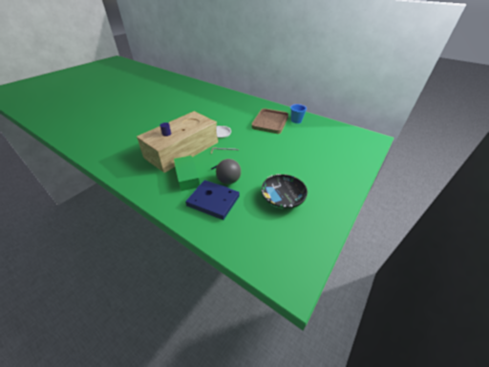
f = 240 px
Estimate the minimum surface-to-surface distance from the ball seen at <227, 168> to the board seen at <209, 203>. 0.8 cm
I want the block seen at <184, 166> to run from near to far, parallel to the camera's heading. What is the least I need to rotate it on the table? 20°
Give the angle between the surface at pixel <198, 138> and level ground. 89°
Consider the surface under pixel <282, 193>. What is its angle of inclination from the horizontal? 1°
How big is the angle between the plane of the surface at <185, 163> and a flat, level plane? 0°
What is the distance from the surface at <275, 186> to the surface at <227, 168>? 11.6 cm
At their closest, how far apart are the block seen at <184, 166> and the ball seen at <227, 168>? 3.8 cm
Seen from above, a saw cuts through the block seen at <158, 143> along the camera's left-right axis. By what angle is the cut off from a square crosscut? 41°
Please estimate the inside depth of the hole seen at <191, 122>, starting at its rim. 0.4 cm
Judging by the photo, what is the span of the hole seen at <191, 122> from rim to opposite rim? 4.5 cm
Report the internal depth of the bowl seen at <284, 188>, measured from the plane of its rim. 2.5 cm
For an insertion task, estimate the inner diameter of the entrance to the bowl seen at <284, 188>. 9.3 cm
